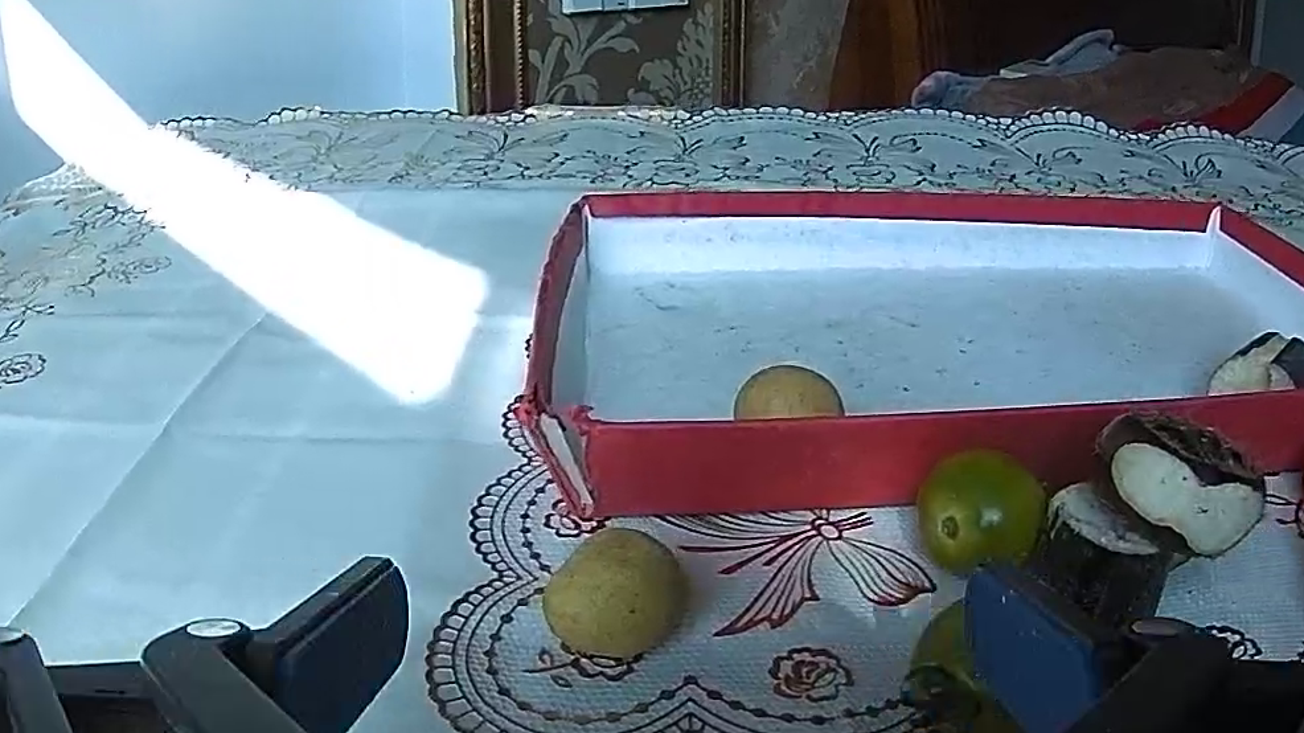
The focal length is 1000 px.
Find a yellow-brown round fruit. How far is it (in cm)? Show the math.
Location: (615, 593)
Edges: (567, 652), (668, 545)
Apparent size = sqrt((668 - 567)^2 + (652 - 545)^2) = 147 px
Physical size ≈ 3.2 cm
Distance from the camera = focal length * physical size / apparent size = 1000 * 3.2 / 147 = 21.8 cm
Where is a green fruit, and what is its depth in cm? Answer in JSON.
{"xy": [976, 507], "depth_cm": 23.1}
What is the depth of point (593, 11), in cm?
101.3
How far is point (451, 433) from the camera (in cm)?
29.8
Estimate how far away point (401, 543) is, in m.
0.25
